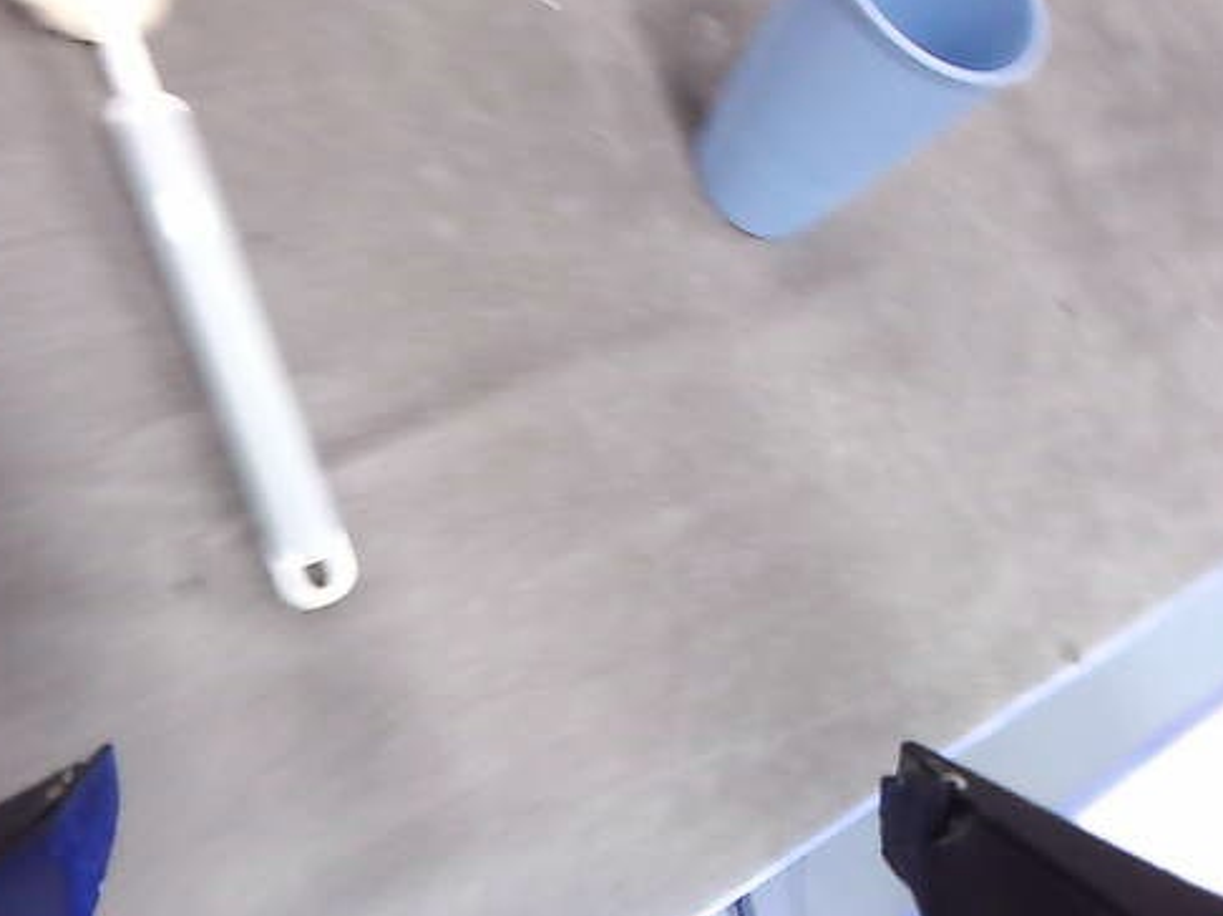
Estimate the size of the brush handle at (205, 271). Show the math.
Physical size ≈ 16.2 cm
Opposite edges: (141, 92), (326, 603)
Size in the image = √((326 - 141)² + (603 - 92)²) = 543 px
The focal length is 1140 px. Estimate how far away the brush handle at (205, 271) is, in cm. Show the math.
Depth = focal length × physical size / size in the image = 1140 × 16.2 / 543 = 34.0 cm
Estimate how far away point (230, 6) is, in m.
0.392
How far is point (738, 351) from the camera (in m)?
0.419
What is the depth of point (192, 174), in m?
0.340
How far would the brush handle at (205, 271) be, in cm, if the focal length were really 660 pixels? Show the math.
Depth = focal length × physical size / size in the image = 660 × 16.2 / 543 = 19.7 cm
